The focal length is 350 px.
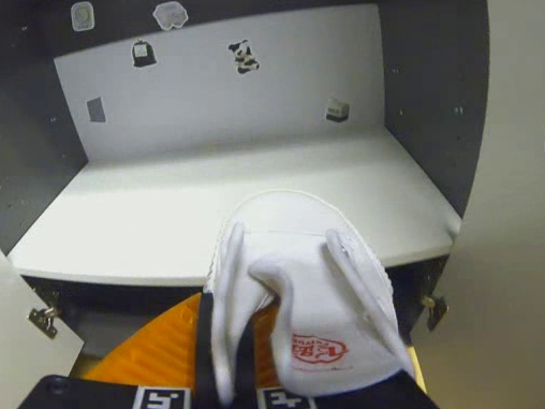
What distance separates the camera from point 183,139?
0.520 meters

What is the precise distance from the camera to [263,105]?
0.492 meters

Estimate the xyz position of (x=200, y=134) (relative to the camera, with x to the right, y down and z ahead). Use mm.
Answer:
(-112, -122, 517)

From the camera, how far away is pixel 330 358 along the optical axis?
9.6 centimetres

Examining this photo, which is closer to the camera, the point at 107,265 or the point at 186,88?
the point at 107,265

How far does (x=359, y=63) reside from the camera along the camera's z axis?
45.4 cm

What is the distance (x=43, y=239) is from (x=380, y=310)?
385 millimetres

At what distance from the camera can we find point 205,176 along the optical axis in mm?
453

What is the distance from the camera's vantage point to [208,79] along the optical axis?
46.0 cm

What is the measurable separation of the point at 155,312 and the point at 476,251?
42.7 cm

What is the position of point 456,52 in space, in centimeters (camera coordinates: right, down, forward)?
(16.9, -13.8, 24.3)

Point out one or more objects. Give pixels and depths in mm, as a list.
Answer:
- white shoe [304,305]: 124 mm

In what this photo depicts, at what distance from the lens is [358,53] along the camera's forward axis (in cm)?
44.2

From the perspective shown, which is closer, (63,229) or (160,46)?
(63,229)

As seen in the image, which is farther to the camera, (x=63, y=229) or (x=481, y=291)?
(x=63, y=229)

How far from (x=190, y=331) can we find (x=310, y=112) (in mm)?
451

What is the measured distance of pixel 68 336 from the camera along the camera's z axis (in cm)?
38.0

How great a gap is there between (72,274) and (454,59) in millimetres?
434
